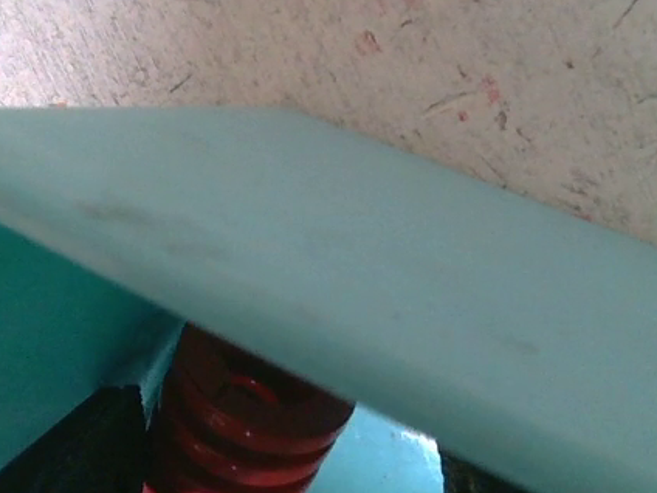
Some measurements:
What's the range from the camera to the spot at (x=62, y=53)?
10.9cm
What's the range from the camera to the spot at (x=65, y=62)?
10.9cm
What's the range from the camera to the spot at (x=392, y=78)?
9.5cm
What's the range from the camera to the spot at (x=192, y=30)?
10.0cm
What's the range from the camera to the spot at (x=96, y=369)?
8.2cm
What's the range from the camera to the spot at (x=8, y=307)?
5.9cm
